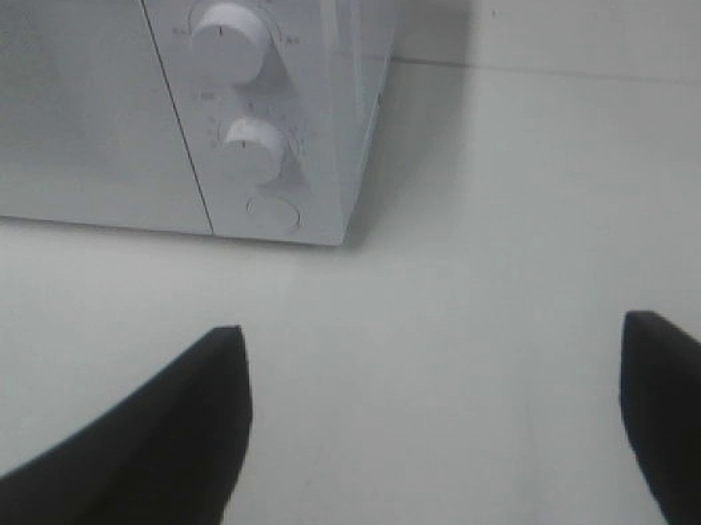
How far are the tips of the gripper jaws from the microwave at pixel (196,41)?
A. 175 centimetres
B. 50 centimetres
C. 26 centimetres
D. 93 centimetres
C
